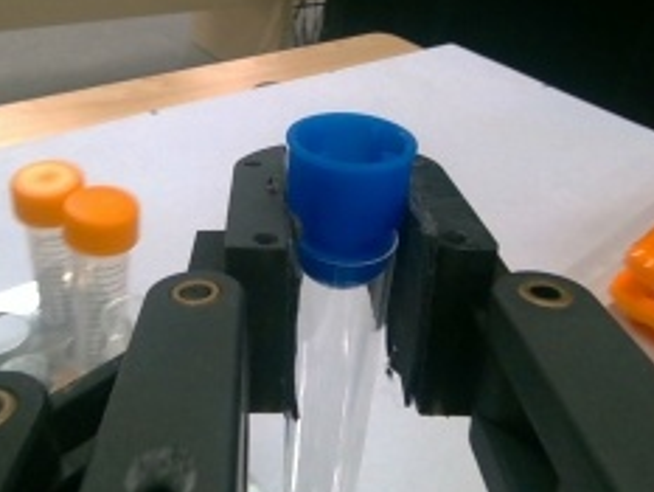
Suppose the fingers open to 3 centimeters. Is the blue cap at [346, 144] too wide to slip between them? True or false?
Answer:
False.
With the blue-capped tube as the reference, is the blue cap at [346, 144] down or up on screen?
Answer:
up
